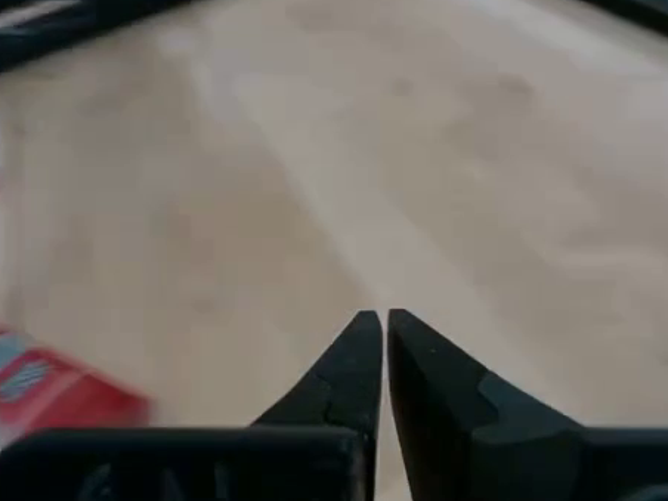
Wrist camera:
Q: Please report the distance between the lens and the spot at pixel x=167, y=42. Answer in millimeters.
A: Around 491 mm.
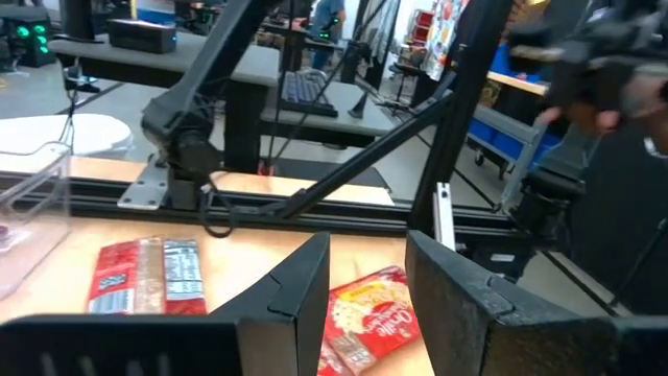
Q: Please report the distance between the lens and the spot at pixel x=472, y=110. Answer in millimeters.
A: Around 455 mm.
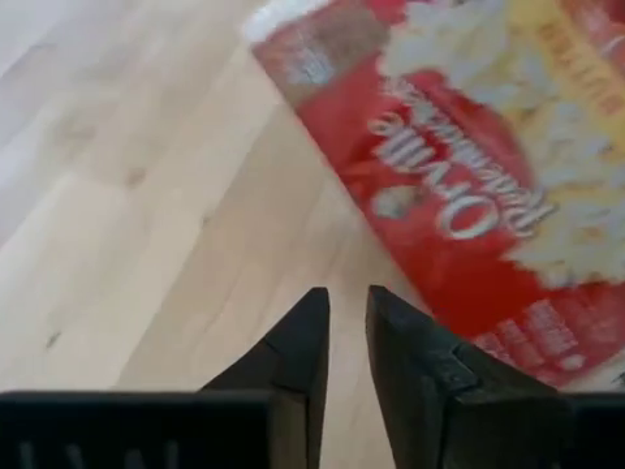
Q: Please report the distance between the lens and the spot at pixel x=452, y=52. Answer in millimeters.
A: Around 130 mm.
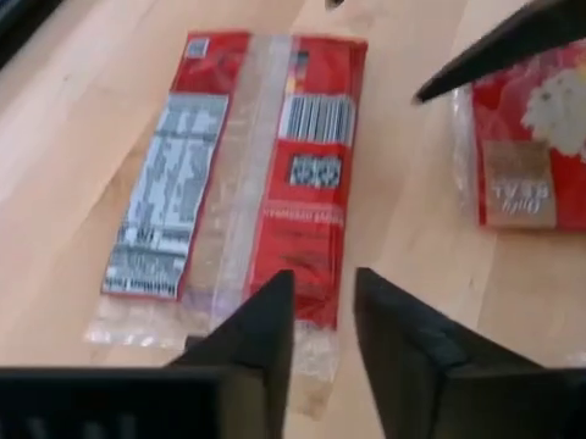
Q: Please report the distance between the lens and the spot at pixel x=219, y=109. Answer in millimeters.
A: Around 199 mm.
